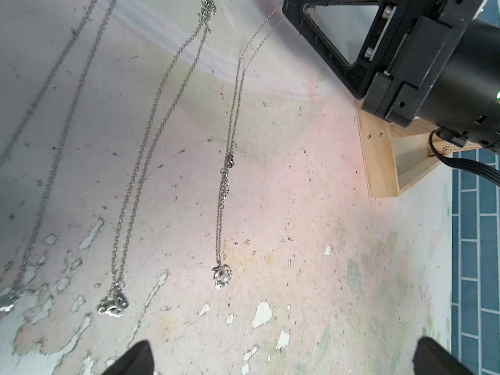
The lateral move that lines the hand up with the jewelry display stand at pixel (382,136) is 12 cm to the right.
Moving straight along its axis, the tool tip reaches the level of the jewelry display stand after 26 cm.
